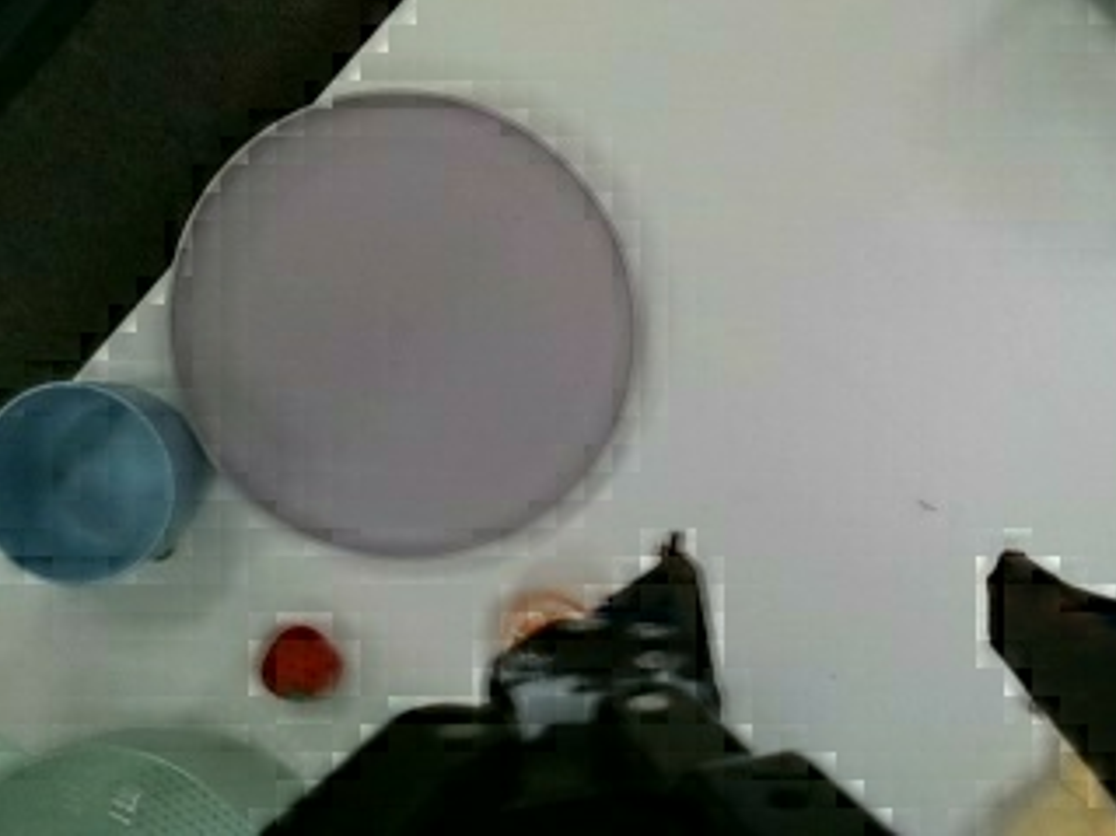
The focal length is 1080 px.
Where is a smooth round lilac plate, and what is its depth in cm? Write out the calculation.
Location: (404, 323)
Endpoints: (391, 96), (417, 554)
Span in pixels = sqrt((417 - 391)^2 + (554 - 96)^2) = 459 px
Actual span ≈ 23.0 cm
Distance from the camera = focal length * actual span / span in pixels = 1080 * 23.0 / 459 = 54.1 cm
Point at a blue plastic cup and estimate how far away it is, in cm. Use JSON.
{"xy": [75, 480], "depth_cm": 52.9}
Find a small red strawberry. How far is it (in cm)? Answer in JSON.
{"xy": [302, 662], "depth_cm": 53.7}
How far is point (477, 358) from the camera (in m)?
0.543
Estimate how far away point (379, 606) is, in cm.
54.4
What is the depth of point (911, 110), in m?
0.557
